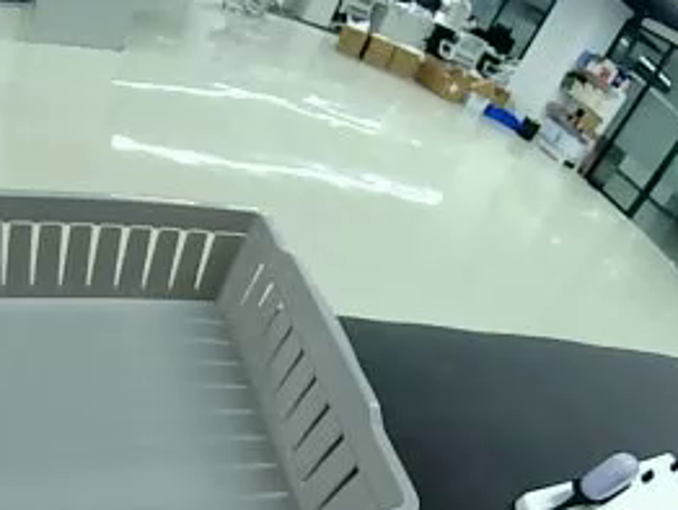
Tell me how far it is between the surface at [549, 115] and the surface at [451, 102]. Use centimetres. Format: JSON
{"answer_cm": 128.6}

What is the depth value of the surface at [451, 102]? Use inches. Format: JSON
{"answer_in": 223.6}

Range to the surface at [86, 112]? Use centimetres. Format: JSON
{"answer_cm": 241.7}

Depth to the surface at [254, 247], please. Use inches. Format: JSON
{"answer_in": 15.0}

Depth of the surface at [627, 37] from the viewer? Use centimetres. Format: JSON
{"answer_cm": 564.8}

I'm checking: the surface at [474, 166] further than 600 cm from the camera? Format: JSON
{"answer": false}

